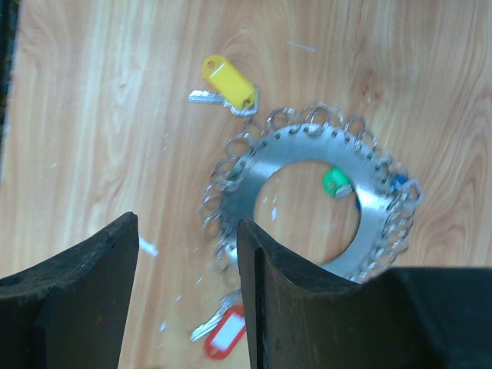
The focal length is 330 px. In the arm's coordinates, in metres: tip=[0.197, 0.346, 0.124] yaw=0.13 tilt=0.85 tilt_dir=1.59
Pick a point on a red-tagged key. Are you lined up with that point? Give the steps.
Red-tagged key: pixel (224, 338)
Spot straight below the gripper: (177, 201)
Gap right in the image ≈ 0.036 m
Gap up in the image ≈ -0.111 m
Image right, in the arm's axes = (cos(yaw), sin(yaw)) = (cos(0.13), sin(0.13)) = (0.992, 0.130)
Image up, in the arm's axes = (-sin(yaw), cos(yaw)) = (-0.130, 0.992)
Move = gap right × image right + gap up × image up = 0.036 × (0.992, 0.130) + (-0.111) × (-0.130, 0.992) = (0.050, -0.105) m
New position = tip + move = (0.197, 0.346) + (0.050, -0.105) = (0.247, 0.241) m
Distance to move = √(0.050² + (-0.105)²) = 0.116 m
Lined up (within 0.02 m)? 0.116 ≥ 0.02, so no
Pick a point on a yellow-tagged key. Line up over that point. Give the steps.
Yellow-tagged key: pixel (228, 81)
Spot straight below the gripper: (177, 201)
Gap right in the image ≈ 0.040 m
Gap up in the image ≈ 0.092 m
Image right, in the arm's axes = (cos(yaw), sin(yaw)) = (cos(0.13), sin(0.13)) = (0.992, 0.130)
Image up, in the arm's axes = (-sin(yaw), cos(yaw)) = (-0.130, 0.992)
Move = gap right × image right + gap up × image up = 0.040 × (0.992, 0.130) + 0.092 × (-0.130, 0.992) = (0.028, 0.096) m
New position = tip + move = (0.197, 0.346) + (0.028, 0.096) = (0.225, 0.442) m
Distance to move = √(0.028² + 0.096²) = 0.100 m
Lined up before moving (within 0.02 m)? 0.100 ≥ 0.02, so no
